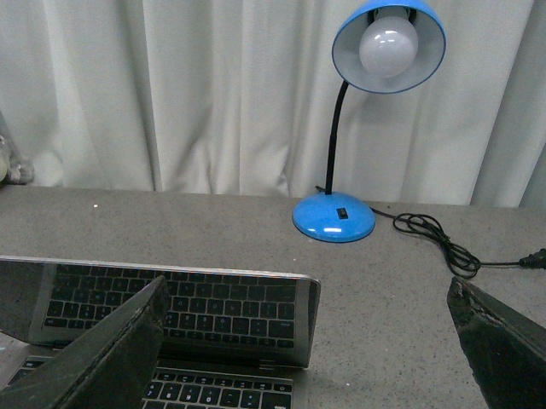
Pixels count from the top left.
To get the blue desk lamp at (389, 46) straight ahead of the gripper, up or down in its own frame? Up
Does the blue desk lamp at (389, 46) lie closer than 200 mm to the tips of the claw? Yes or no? No
